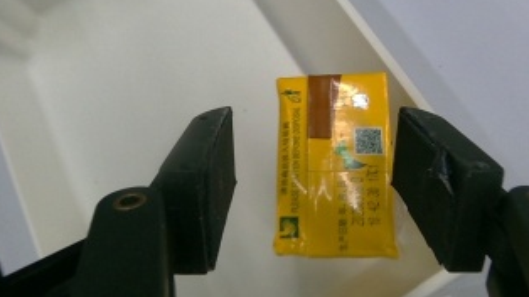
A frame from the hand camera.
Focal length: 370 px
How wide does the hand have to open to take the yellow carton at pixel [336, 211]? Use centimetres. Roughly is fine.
I'd say 4 centimetres.

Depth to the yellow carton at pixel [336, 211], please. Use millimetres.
It's 118 millimetres away.

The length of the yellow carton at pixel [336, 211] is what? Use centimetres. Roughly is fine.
Somewhere around 6 centimetres.

